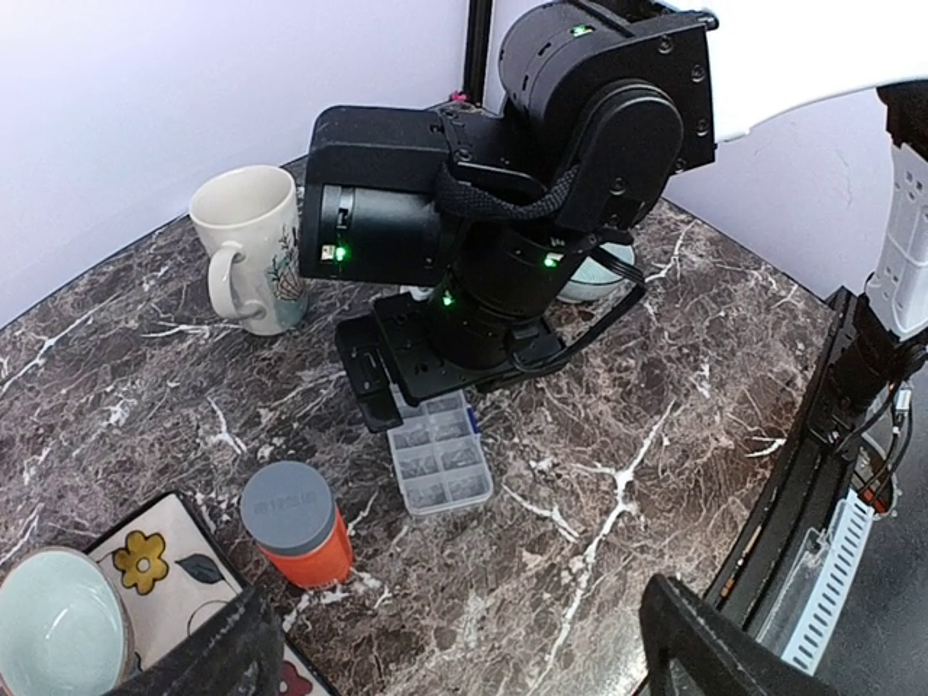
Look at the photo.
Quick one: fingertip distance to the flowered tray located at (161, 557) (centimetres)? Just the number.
32.0

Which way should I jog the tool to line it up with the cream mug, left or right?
left

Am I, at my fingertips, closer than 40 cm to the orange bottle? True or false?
True

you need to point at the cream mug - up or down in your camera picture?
up

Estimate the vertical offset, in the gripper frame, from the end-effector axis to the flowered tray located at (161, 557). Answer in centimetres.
down: 17.7

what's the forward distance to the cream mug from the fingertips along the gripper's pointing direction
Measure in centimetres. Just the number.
30.4

